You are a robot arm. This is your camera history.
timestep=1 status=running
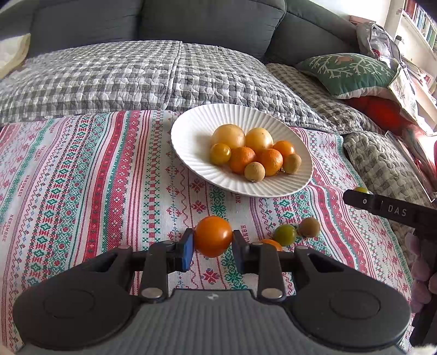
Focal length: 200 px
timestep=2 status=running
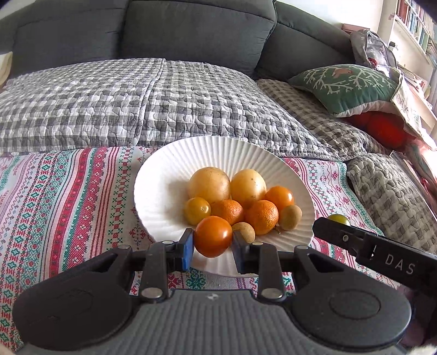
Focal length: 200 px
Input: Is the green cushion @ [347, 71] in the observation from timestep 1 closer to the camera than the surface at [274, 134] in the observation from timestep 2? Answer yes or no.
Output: no
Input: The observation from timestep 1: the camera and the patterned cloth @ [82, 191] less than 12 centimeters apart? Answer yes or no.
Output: no
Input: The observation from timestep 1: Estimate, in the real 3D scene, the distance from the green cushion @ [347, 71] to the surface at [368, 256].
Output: 52.6 centimeters
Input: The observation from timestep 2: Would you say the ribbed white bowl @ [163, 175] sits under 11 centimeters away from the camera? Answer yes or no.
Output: no
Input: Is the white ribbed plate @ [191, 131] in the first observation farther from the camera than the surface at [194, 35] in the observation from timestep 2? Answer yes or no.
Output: no
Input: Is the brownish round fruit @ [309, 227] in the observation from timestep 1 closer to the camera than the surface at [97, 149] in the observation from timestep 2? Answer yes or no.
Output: yes
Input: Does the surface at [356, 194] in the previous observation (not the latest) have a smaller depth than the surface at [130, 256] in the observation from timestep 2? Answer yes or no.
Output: no
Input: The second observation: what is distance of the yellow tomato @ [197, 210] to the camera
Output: 20.0 centimeters
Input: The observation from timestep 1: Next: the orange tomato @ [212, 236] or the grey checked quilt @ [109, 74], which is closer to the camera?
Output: the orange tomato
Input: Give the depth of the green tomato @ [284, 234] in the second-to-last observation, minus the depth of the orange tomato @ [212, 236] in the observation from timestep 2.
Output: 7.4 centimeters
